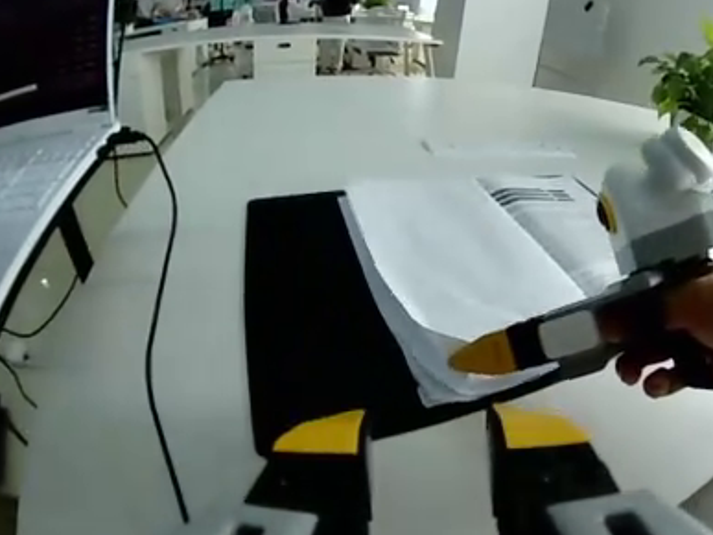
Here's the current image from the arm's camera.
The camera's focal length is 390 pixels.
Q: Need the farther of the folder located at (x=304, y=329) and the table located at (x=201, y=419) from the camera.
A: the folder
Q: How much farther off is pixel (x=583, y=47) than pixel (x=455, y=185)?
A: 2085 millimeters
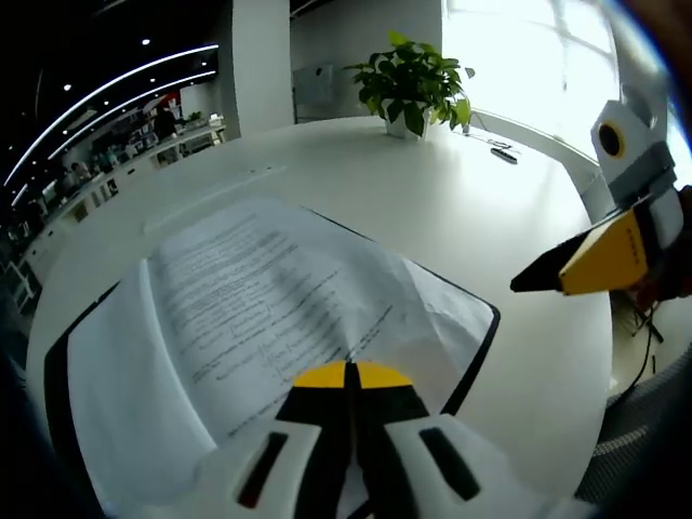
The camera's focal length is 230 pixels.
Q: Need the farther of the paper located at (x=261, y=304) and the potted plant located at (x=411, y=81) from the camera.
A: the potted plant
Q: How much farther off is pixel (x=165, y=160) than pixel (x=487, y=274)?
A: 2636 millimeters
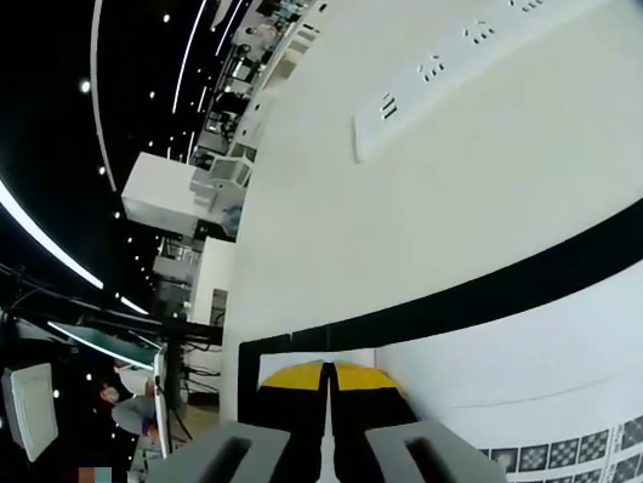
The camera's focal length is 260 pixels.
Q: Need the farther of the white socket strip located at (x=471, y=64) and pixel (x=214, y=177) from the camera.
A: pixel (x=214, y=177)
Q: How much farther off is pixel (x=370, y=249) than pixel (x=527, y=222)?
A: 72 millimeters
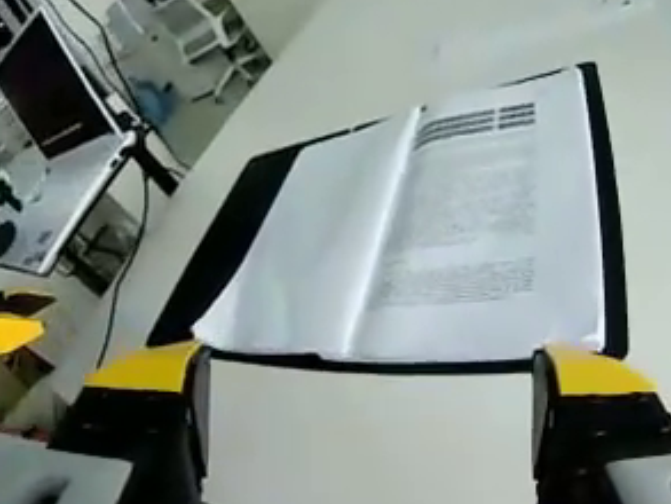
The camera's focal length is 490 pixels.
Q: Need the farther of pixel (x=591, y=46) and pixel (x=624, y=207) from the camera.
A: pixel (x=591, y=46)
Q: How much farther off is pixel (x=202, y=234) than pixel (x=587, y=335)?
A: 375 millimeters
